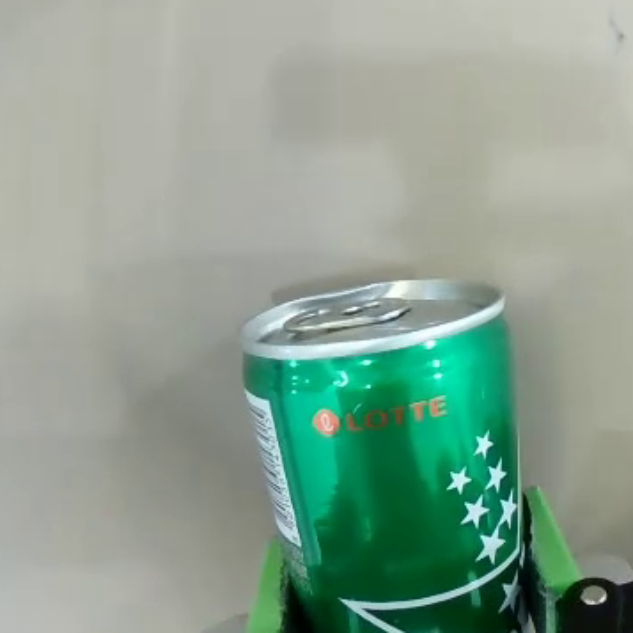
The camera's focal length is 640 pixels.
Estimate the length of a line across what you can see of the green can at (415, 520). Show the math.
Real span ≈ 4.7 cm
Edges: (281, 535), (522, 509)
Span in the image = √((522 - 281)² + (535 - 509)²) = 242 px
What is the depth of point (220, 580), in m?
0.17
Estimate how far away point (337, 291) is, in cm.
13.9
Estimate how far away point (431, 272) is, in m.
0.14
